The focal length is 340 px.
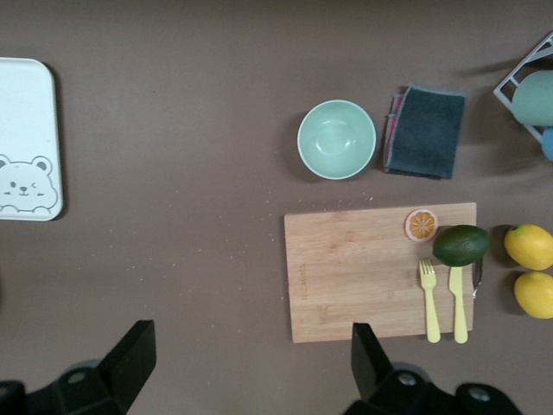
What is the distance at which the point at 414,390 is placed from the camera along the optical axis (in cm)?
9.9

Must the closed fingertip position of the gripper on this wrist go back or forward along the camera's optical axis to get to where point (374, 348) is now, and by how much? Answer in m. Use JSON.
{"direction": "back", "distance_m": 0.041}

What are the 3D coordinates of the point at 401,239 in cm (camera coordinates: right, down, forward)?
(21.0, 5.1, 57.2)

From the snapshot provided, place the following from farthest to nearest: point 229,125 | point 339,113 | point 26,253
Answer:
point 26,253, point 229,125, point 339,113

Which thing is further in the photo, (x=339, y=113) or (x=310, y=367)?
(x=310, y=367)

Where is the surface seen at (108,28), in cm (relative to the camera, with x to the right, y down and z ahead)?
(-27.5, -29.2, 53.4)

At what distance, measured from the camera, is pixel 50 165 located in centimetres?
56.7

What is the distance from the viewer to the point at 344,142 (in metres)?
0.546

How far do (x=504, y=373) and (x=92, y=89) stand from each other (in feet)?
2.946

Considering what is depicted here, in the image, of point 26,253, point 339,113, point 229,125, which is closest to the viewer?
point 339,113

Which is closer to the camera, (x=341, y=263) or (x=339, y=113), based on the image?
(x=339, y=113)

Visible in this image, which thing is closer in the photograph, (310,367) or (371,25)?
(371,25)

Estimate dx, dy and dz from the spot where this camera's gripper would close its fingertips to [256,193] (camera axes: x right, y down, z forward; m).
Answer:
(-0.028, -0.087, 0.413)

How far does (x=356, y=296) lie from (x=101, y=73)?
0.573 metres

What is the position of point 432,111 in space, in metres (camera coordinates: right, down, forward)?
(0.249, -0.159, 0.539)

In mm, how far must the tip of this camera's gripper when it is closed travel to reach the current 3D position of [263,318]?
472

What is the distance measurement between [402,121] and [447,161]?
3.92 inches

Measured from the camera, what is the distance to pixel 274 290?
0.605 m

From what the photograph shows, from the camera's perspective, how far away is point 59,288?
60.8 centimetres

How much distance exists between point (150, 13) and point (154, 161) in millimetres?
235

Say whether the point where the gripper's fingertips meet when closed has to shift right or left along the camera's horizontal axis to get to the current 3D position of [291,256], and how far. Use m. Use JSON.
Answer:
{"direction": "right", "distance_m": 0.033}

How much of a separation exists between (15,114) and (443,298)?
0.797 m

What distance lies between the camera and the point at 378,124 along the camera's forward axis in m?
0.556

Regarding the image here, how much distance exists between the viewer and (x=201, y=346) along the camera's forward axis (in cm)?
62.4

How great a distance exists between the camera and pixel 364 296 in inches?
23.25

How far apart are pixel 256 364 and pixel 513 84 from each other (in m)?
0.660

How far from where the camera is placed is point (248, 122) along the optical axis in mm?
557
